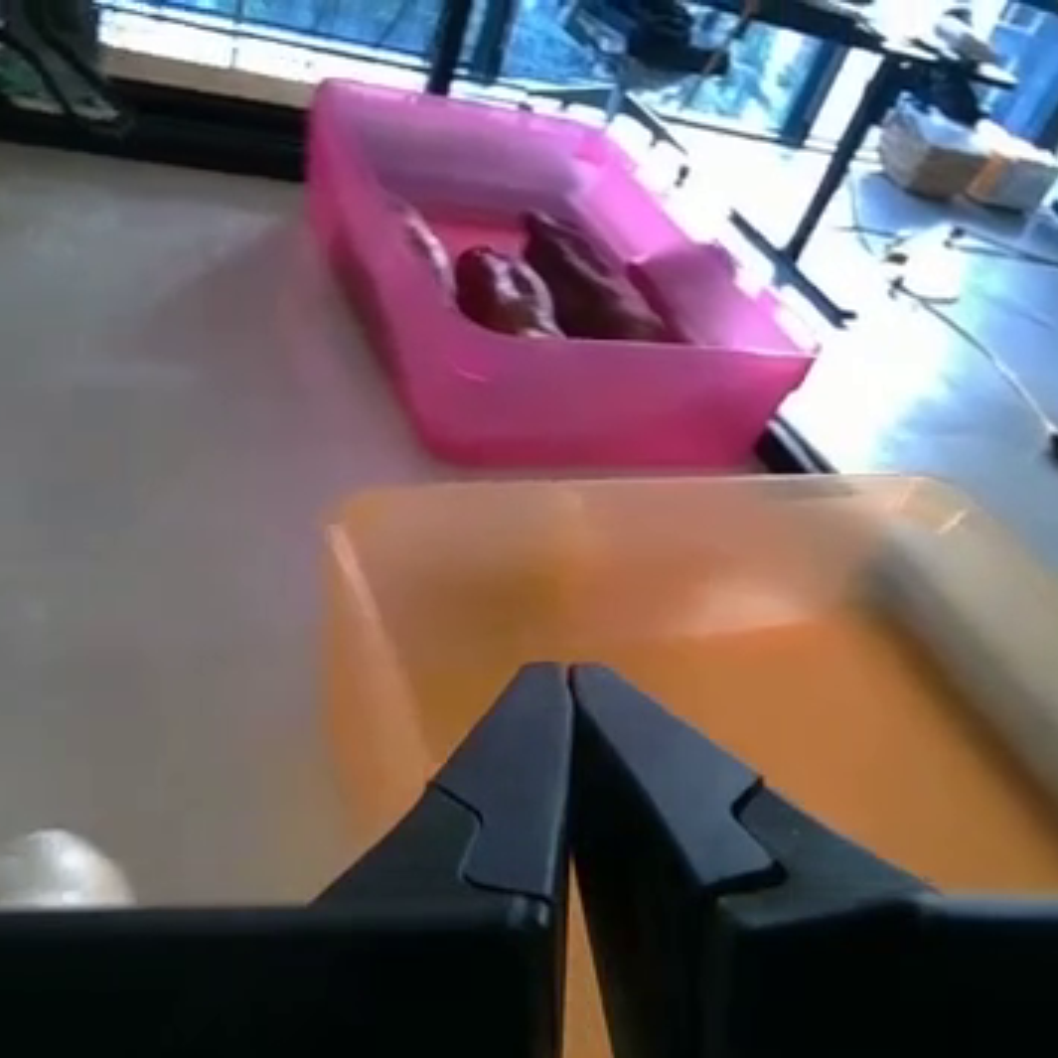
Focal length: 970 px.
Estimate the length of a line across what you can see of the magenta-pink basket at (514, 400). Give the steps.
True span ≈ 22.9 cm
Edges: (332, 261), (803, 336)
Span in the image = √((803 − 332)² + (336 − 261)²) = 477 px
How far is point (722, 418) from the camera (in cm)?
43.1
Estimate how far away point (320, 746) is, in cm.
28.0
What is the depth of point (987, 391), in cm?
298.3
